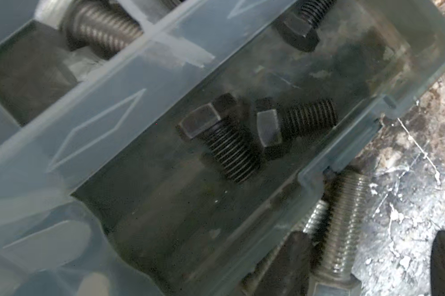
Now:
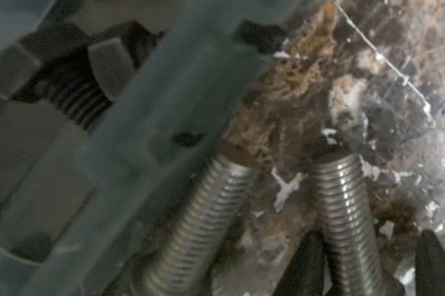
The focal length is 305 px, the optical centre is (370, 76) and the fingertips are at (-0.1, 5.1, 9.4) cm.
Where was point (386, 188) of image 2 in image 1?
[407, 229]
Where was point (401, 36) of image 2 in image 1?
[425, 126]
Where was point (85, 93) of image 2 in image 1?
[232, 139]
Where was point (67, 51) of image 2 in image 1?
[230, 111]
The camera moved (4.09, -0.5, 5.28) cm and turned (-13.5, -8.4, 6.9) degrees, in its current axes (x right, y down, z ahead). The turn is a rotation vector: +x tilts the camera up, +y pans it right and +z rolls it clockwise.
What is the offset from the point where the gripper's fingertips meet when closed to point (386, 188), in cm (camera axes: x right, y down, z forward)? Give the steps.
Match in image 1: (407, 229)
Lens distortion: small
With the camera's turn undone = (407, 229) rotated by (13.5, 8.4, -6.9) degrees = (462, 143)
Shift in x = 462 - 386 = 76 px
Pixels from centre = 462 - 370 = 92 px
Depth = (focal length * move right - pixels from centre * move ahead) / shift = (305 * 4.09 - 92 * 5.28) / 76 = (1247.45 - 485.76) / 76 = 761.69 / 76 = 10.0 cm
Right of the camera: about 0.5 cm
Down from the camera: about 3.5 cm
Offset = (right, down, depth) - fingertips = (0.5, 3.5, 10.0) - (-0.1, 5.1, 9.4) = (0.6, -1.6, 0.6) cm
Between the fingers? maybe
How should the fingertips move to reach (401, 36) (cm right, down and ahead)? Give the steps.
Match in image 1: (425, 126)
Lens distortion: small
With the camera's turn undone = (425, 126) rotated by (13.5, 8.4, -6.9) degrees = (474, 44)
Shift in x = 474 - 401 = 73 px
Pixels from centre = 474 - 370 = 104 px
Depth = (focal length * move right - pixels from centre * move ahead) / shift = (305 * 4.09 - 104 * 5.28) / 73 = (1247.45 - 549.12) / 73 = 698.33 / 73 = 9.6 cm
Right of the camera = (x - centre x) * depth / focal length = (401 - 370) * 9.6 / 305 = 1.0 cm
Down from the camera = (y - centre y) * depth / focal length = (36 - 76) * 9.6 / 305 = -1.3 cm
Offset = (right, down, depth) - fingertips = (1.0, -1.3, 9.6) - (-0.1, 5.1, 9.4) = (1.1, -6.4, 0.2) cm
Between the fingers? no
